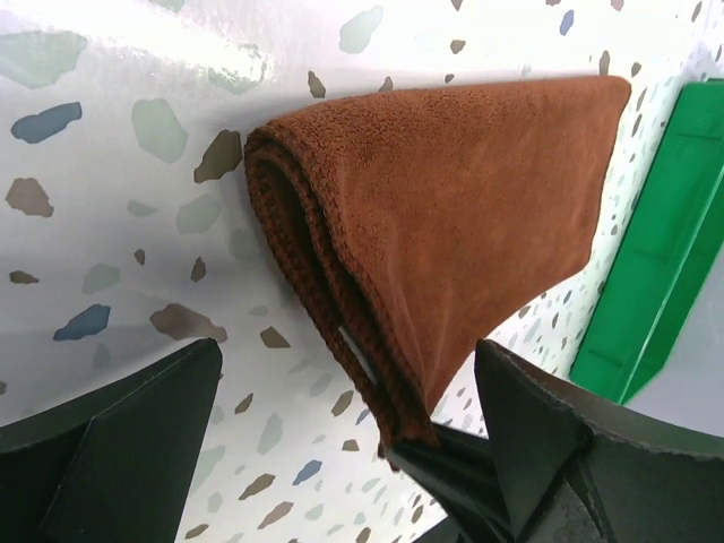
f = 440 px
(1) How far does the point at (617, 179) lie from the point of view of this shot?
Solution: That's 40.2 cm.
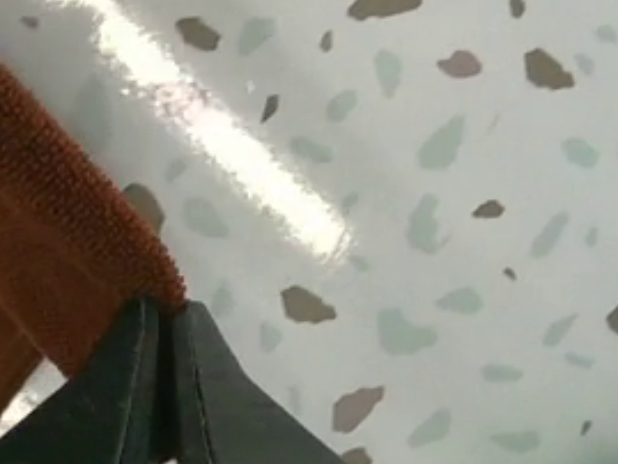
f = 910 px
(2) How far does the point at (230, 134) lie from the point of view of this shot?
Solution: That's 27.6 cm.
